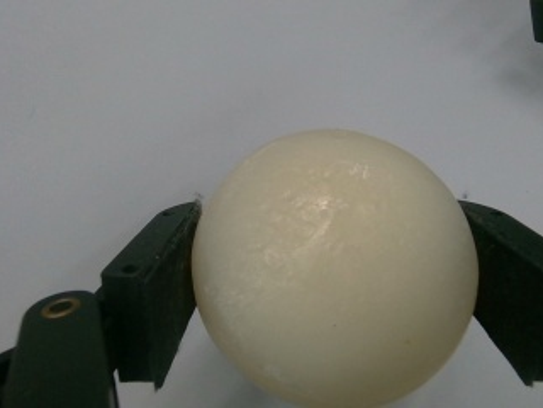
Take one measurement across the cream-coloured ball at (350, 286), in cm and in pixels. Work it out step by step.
Physical span ≈ 5.9 cm
Opposite edges: (235, 170), (435, 371)
Span in the image = √((435 - 235)² + (371 - 170)²) = 284 px
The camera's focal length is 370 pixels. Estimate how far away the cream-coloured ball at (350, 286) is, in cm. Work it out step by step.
Depth = focal length · physical span / span in the image = 370 · 5.9 / 284 = 7.7 cm
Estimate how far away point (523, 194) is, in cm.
17.5
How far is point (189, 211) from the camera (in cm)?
8.9
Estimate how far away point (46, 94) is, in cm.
19.9
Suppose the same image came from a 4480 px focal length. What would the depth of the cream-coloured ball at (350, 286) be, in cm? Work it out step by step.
Depth = focal length · physical span / span in the image = 4480 · 5.9 / 284 = 93.1 cm
